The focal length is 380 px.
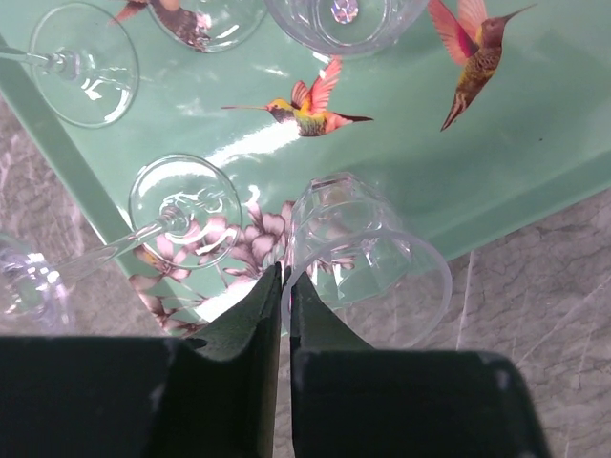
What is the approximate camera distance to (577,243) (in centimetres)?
21.2

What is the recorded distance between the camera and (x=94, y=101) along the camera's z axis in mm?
224

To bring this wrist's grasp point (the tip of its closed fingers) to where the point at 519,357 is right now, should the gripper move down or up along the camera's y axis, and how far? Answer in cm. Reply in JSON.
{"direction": "down", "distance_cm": 6.2}

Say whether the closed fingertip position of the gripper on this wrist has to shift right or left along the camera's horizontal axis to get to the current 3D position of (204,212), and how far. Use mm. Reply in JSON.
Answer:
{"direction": "left", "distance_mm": 56}

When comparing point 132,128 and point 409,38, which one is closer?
point 409,38

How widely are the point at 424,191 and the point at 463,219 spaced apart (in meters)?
0.03

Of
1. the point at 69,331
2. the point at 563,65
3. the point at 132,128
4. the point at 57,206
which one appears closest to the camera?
the point at 563,65

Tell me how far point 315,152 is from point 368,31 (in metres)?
0.07

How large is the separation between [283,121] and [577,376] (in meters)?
0.24

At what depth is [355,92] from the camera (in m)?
0.20

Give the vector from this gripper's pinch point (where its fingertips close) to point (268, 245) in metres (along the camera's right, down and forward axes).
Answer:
(-0.016, -0.009, 0.084)

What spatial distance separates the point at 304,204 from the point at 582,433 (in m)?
0.24

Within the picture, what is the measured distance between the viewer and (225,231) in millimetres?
235

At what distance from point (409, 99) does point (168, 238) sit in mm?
168

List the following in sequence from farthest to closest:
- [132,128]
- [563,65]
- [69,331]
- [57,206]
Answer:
[69,331], [57,206], [132,128], [563,65]

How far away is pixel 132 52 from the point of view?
0.21 meters

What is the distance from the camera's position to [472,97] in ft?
0.64

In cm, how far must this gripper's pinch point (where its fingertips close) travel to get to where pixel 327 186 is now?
7.8

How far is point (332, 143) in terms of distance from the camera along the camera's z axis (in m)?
0.21

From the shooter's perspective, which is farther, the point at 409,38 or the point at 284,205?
the point at 284,205

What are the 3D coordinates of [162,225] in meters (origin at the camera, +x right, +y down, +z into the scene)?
(-0.091, -0.004, 0.240)

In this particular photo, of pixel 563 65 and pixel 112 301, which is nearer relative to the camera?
pixel 563 65

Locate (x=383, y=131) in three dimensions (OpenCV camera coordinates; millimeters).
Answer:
(44, -55, 206)

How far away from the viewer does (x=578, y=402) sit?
0.781ft

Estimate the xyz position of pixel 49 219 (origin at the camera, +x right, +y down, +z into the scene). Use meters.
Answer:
(-0.177, -0.008, 0.256)

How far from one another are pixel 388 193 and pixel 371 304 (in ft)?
0.24

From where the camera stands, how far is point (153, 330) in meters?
0.27
